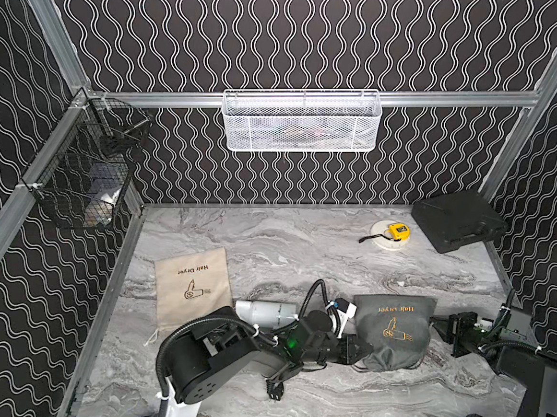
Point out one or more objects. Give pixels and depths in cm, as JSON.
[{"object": "dark grey hair dryer bag", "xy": [394, 329], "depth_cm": 88.1}, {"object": "yellow tape measure", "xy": [400, 231], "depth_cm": 112.5}, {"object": "white round coaster", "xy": [381, 227], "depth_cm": 116.8}, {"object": "black hard case", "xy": [450, 224], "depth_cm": 111.8}]
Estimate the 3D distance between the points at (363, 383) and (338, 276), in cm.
30.8
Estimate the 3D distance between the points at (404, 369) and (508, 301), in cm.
28.3
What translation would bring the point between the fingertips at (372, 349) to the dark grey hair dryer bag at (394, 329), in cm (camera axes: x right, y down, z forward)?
6.1, -4.3, 2.7
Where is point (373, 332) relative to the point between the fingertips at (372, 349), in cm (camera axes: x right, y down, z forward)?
1.1, -3.1, 3.6
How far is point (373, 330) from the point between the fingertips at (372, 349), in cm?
5.8
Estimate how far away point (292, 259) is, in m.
1.09
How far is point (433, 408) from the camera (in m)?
0.83
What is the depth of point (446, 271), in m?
1.07
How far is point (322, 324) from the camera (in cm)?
72.6
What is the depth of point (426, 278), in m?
1.05
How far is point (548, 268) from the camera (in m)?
0.92
